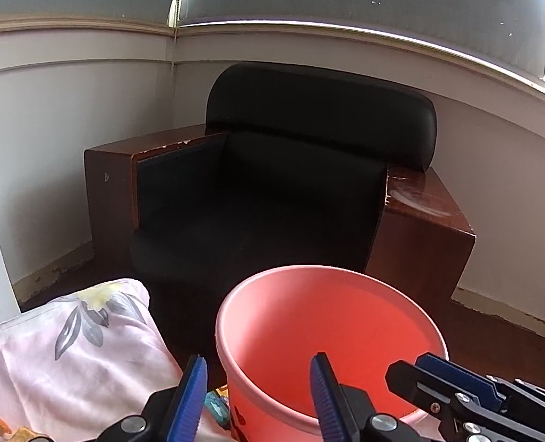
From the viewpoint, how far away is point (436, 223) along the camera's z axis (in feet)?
1.691

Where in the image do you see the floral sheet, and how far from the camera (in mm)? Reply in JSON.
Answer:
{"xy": [51, 346], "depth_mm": 245}

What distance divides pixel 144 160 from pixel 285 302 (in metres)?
0.539

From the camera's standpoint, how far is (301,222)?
0.932 meters

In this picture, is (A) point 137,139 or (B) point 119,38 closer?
(A) point 137,139

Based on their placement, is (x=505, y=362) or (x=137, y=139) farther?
(x=505, y=362)

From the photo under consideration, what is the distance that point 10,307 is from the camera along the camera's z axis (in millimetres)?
687

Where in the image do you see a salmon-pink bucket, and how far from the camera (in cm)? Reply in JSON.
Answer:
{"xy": [316, 274], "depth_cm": 38.0}

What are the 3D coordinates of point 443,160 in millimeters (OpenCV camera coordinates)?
(640, -253, 1112)

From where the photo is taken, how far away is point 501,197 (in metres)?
1.056

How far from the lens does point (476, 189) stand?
1.093 meters

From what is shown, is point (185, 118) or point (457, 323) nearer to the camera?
point (457, 323)

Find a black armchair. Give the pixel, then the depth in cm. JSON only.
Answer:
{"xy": [290, 187], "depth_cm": 105.1}

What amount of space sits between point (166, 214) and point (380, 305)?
25.87 inches

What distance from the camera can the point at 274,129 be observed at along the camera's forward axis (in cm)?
110.3

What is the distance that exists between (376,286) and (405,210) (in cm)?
22.3

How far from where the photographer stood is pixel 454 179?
1116mm

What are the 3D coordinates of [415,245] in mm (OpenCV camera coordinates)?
(250, 36, 537)

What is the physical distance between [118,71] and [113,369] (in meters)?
1.257

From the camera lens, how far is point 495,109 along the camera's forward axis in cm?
94.9
